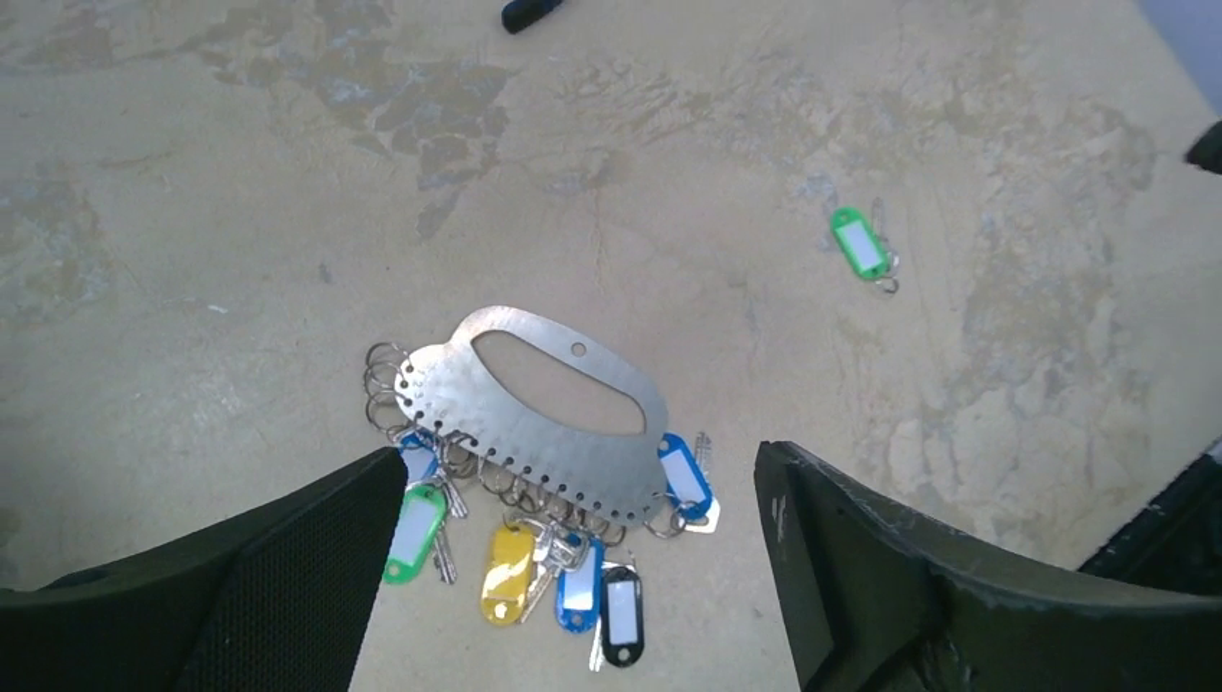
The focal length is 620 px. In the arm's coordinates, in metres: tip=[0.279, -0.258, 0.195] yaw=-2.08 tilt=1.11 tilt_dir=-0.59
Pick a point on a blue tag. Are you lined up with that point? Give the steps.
Blue tag: pixel (689, 489)
Spot straight below the gripper: (539, 486)
Error right in the picture ≈ 0.081 m
Error up in the picture ≈ -0.001 m
Picture right, in the arm's axes = (cos(yaw), sin(yaw)) = (cos(-2.08), sin(-2.08)) = (-0.487, -0.873)
Picture up, in the arm's axes = (-sin(yaw), cos(yaw)) = (0.873, -0.487)
Move = error right × picture right + error up × picture up = 0.081 × (-0.487, -0.873) + (-0.001) × (0.873, -0.487) = (-0.040, -0.070) m
Goal = tip + move = (0.279, -0.258) + (-0.040, -0.070) = (0.239, -0.328) m
Length of the move = √((-0.040)² + (-0.070)²) = 0.081 m
Lined up (within 0.02 m)? 0.081 ≥ 0.02, so no
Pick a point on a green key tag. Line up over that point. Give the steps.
Green key tag: pixel (421, 512)
Spot straight below the gripper: (539, 486)
Error right in the picture ≈ -0.058 m
Error up in the picture ≈ -0.014 m
Picture right, in the arm's axes = (cos(yaw), sin(yaw)) = (cos(-2.08), sin(-2.08)) = (-0.487, -0.873)
Picture up, in the arm's axes = (-sin(yaw), cos(yaw)) = (0.873, -0.487)
Move = error right × picture right + error up × picture up = -0.058 × (-0.487, -0.873) + (-0.014) × (0.873, -0.487) = (0.016, 0.057) m
Goal = tip + move = (0.279, -0.258) + (0.016, 0.057) = (0.295, -0.201) m
Length of the move = √(0.016² + 0.057²) = 0.059 m
Lined up already (within 0.02 m)? 0.059 ≥ 0.02, so no
